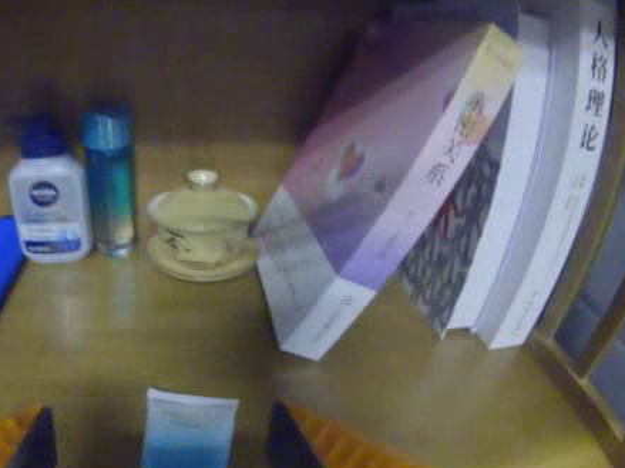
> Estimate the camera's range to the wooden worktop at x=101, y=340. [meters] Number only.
0.222
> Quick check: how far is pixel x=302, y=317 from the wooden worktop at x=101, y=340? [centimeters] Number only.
10.9
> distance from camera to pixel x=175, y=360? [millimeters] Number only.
221
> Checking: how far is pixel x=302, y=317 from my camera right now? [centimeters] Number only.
23.4
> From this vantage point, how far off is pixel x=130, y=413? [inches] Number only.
7.1
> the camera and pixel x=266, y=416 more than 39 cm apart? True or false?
false
